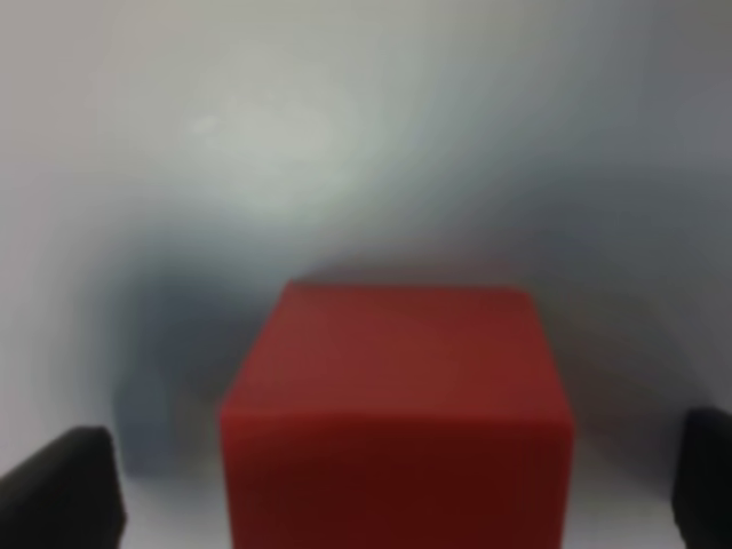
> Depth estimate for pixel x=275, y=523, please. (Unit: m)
0.091 m
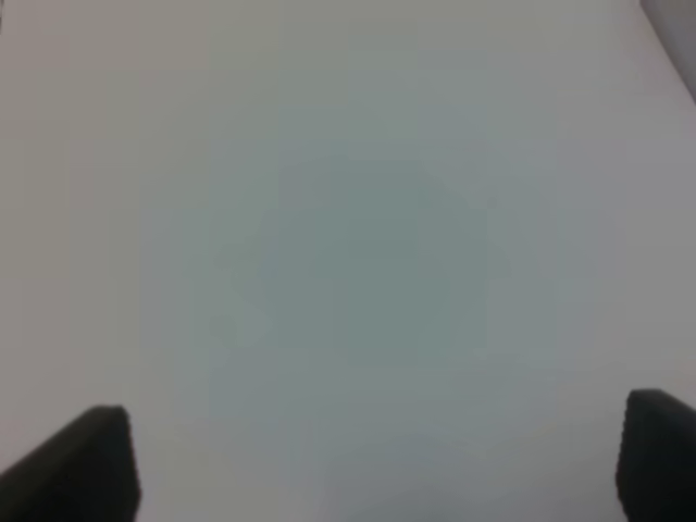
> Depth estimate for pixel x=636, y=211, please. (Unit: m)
0.373 m
